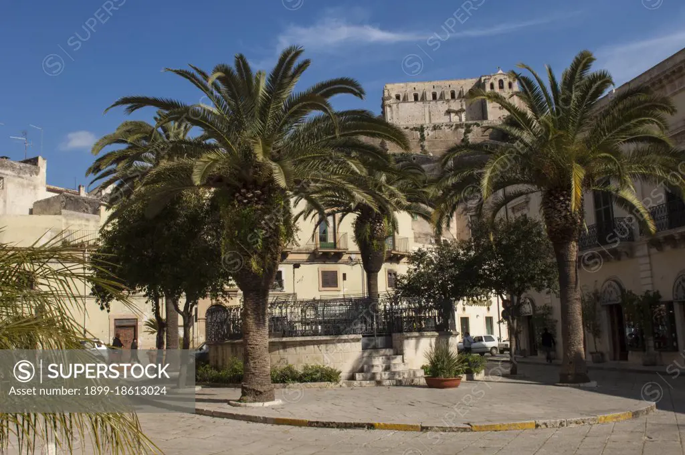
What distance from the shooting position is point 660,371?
968 inches

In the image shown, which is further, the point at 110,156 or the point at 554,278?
the point at 554,278

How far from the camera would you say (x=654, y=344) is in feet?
90.2

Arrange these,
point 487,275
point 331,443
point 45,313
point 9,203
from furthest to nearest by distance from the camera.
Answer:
point 9,203 > point 487,275 > point 331,443 > point 45,313

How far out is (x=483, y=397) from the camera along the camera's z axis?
15609mm

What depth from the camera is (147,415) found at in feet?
47.5

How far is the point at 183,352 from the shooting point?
61.2 ft

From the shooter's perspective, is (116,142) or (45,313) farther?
(116,142)

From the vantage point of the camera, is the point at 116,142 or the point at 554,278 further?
the point at 554,278

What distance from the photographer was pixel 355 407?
14.2m

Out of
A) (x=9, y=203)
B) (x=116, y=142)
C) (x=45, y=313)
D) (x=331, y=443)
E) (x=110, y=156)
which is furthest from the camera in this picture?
(x=9, y=203)

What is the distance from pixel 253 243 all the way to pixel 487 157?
8.62 meters

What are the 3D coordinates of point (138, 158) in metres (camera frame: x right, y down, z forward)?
(-6.07, -2.04, 19.42)

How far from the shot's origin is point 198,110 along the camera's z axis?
1433 centimetres

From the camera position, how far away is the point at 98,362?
117 inches

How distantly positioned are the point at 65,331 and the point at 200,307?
4226 cm

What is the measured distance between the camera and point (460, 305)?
5378 cm

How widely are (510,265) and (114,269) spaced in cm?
1334

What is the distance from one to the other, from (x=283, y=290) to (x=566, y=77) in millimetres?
28669

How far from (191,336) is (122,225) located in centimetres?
2310

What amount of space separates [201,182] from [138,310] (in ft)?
33.5

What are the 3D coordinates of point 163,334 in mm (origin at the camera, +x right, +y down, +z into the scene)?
(-6989, 4168, 25469)

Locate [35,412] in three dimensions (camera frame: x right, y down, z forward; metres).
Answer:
(-1.41, 0.85, 3.00)
